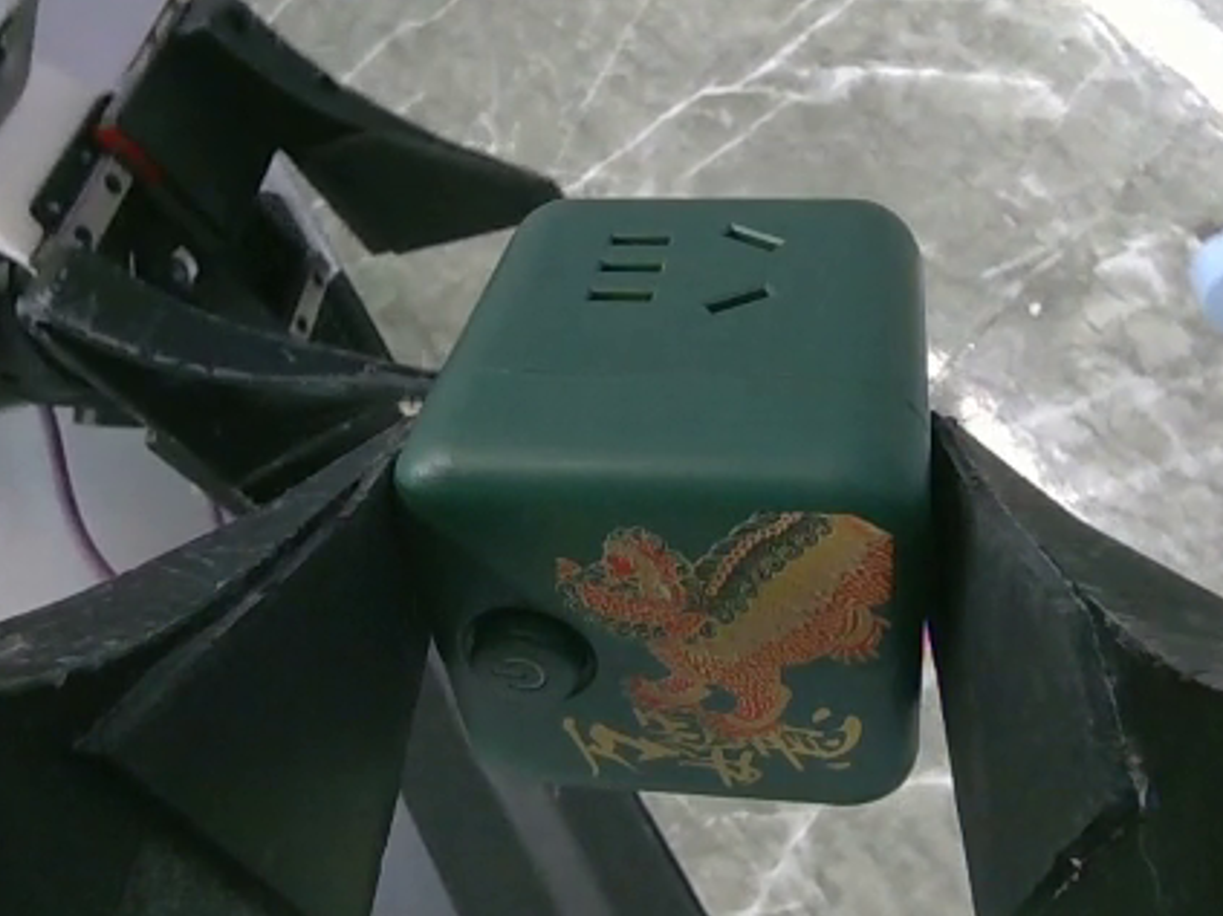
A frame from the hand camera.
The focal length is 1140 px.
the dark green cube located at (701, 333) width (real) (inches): 2
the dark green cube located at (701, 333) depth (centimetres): 13
